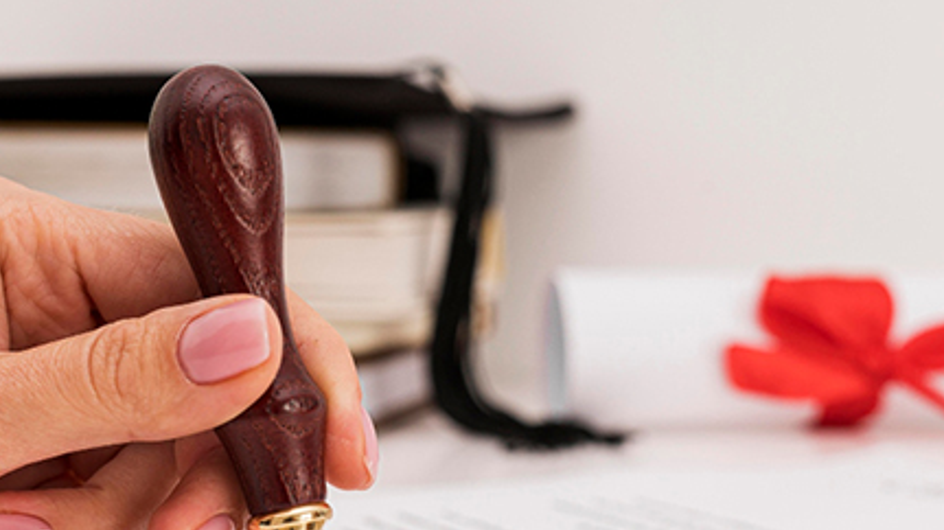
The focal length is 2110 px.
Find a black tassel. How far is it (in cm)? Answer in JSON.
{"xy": [458, 318], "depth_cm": 64.4}
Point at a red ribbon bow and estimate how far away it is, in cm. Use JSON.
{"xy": [855, 351], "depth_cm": 62.4}
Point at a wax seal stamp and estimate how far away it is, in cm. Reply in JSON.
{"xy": [250, 259], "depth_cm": 36.5}
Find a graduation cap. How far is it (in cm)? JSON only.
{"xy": [288, 110], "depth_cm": 64.0}
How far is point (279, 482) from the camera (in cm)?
36.4
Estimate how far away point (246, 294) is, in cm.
36.3
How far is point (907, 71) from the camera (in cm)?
70.6
